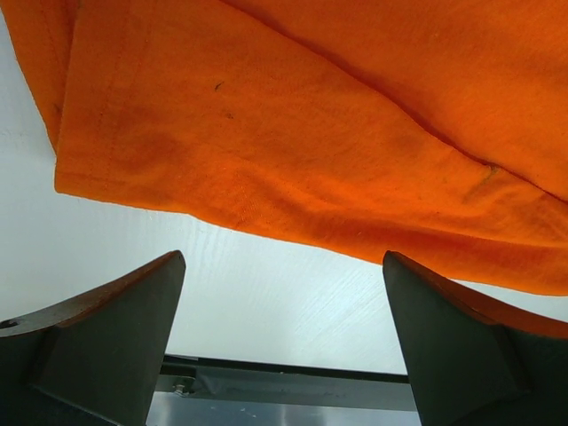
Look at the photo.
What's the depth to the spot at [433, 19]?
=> 0.120 meters.
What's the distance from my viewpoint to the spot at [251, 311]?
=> 0.294 meters.
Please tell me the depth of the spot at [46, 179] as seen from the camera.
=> 0.174 meters.
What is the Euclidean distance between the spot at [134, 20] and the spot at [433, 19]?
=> 0.103 meters.
